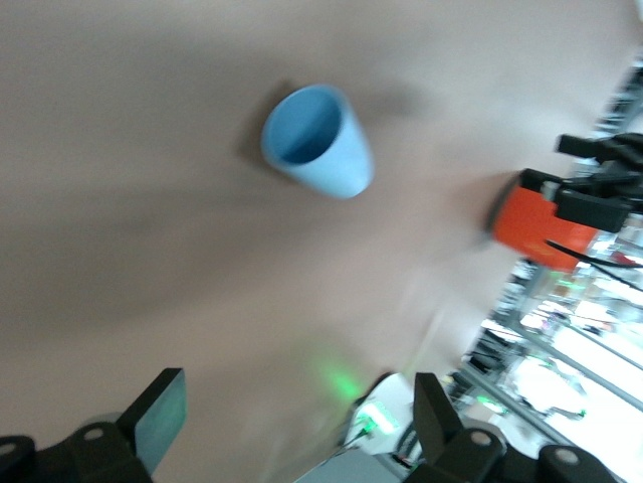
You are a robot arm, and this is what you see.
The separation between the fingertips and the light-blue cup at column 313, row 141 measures 285mm.
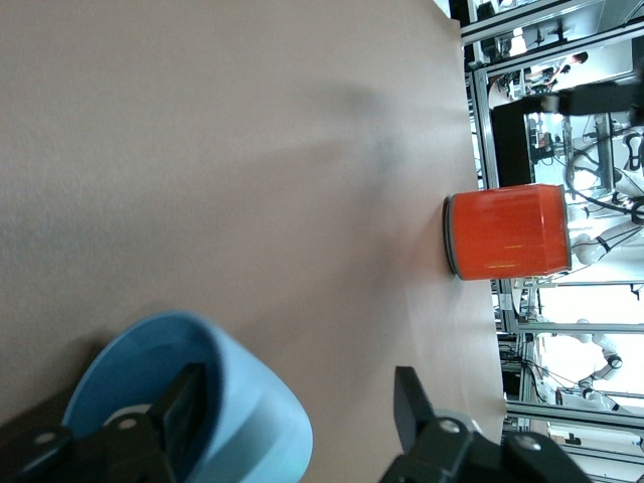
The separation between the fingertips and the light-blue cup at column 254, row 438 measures 33mm.
